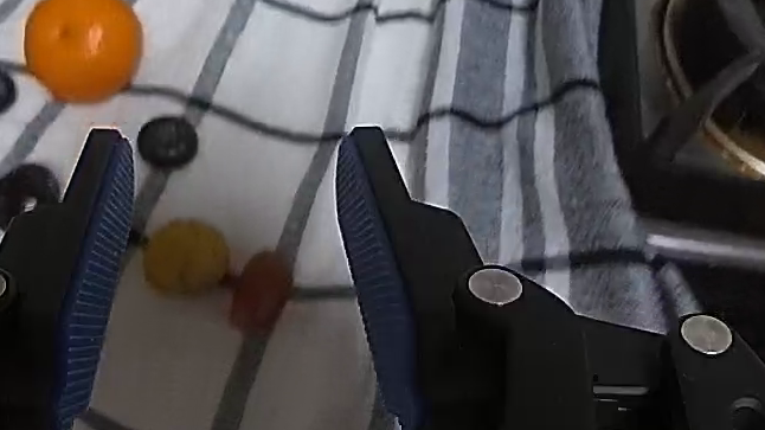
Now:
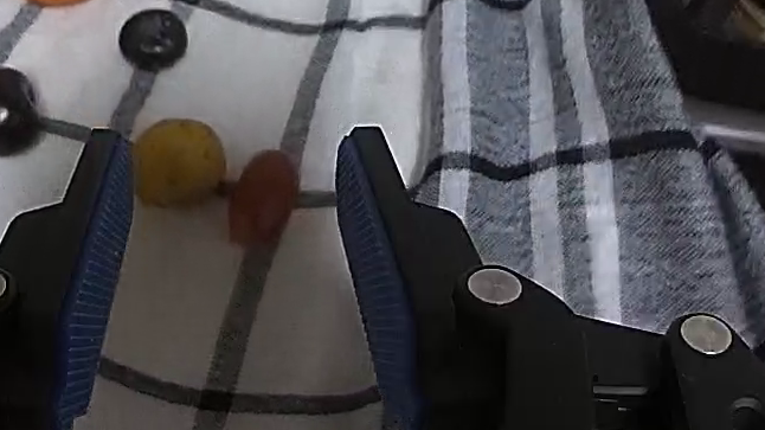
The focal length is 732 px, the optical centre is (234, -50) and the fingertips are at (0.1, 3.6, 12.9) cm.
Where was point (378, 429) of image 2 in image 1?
out of view
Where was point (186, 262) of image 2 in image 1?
[191, 342]
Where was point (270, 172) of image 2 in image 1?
[268, 268]
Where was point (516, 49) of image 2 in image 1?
[493, 165]
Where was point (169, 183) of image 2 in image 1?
[179, 275]
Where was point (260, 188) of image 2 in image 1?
[259, 282]
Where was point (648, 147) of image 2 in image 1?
[602, 260]
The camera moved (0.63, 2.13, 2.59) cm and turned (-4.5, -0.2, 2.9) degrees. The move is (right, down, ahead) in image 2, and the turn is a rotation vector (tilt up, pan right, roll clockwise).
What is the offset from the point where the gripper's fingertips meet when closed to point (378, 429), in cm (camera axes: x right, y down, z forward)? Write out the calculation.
Match in image 1: out of view, so can't triangulate
Depth ≈ 14.5 cm
Right of the camera ≈ 3.4 cm
Down from the camera ≈ 11.4 cm
From the fingertips = (right, down, depth) - fingertips = (3.4, 11.4, 14.5) - (0.1, 3.6, 12.9) = (3.3, 7.8, 1.6) cm
Between the fingers? no
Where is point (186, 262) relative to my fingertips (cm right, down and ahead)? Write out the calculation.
Match in image 1: (191, 342)
Lens distortion: noticeable, but triangulation still works here
Without the rotation = (191, 342) rotated by (4.5, 0.2, -2.9) degrees = (213, 272)
Shift in x = 213 - 186 = 27 px
Pixels from centre = 213 - 234 = -21 px
Depth = (focal length × move right - pixels from centre × move ahead) / shift = (732 × 0.63 - (-21) × 2.59) / 27 = (461.16 - (-54.39)) / 27 = 515.55 / 27 = 19.1 cm
Right of the camera ≈ -1.3 cm
Down from the camera ≈ 8.7 cm
From the fingertips = (right, down, depth) - fingertips = (-1.3, 8.7, 19.1) - (0.1, 3.6, 12.9) = (-1.4, 5.1, 6.2) cm
Between the fingers? no
